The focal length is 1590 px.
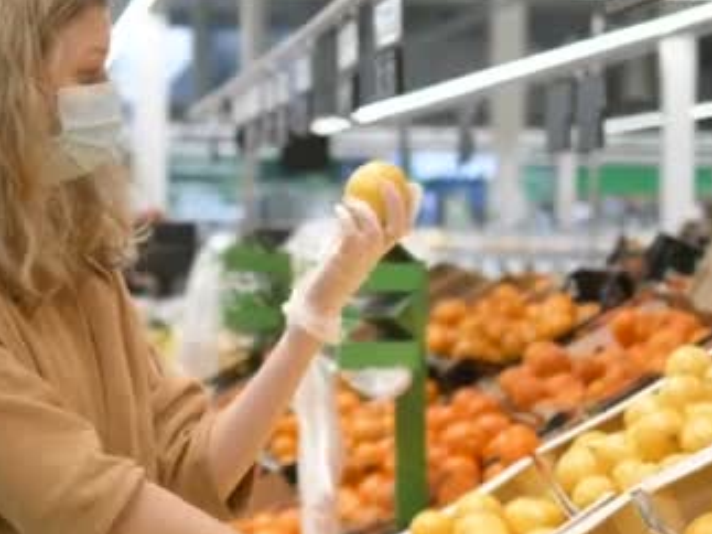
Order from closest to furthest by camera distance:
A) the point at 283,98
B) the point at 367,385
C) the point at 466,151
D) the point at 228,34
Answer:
the point at 367,385 < the point at 283,98 < the point at 466,151 < the point at 228,34

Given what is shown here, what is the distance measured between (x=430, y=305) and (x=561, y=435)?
2691 mm

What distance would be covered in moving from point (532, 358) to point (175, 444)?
2.41 m

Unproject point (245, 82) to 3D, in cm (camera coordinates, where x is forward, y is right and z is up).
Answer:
(847, -59, 99)

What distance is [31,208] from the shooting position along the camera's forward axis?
6.13 feet

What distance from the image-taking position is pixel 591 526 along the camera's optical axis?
2.27 metres

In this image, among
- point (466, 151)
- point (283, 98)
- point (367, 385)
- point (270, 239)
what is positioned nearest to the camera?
point (367, 385)

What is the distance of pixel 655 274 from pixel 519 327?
701 mm

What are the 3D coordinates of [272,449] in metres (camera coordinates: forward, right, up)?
(4.70, -0.25, -0.54)

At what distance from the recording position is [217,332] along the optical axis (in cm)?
577

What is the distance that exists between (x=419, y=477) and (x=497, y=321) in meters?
1.69

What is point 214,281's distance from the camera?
555cm

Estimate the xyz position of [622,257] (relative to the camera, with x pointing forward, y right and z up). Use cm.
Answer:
(669, 111, 4)

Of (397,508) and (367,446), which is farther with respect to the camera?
(367,446)

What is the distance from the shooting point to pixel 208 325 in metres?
5.74

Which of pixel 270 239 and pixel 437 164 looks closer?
pixel 270 239

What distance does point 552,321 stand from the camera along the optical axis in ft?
16.5

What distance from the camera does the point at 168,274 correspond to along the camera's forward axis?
9.93m

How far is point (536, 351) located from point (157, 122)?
10063mm

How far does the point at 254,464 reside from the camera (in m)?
2.20

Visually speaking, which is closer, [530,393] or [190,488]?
[190,488]

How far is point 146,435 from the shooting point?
205cm

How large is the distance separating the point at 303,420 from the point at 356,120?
12.6 feet
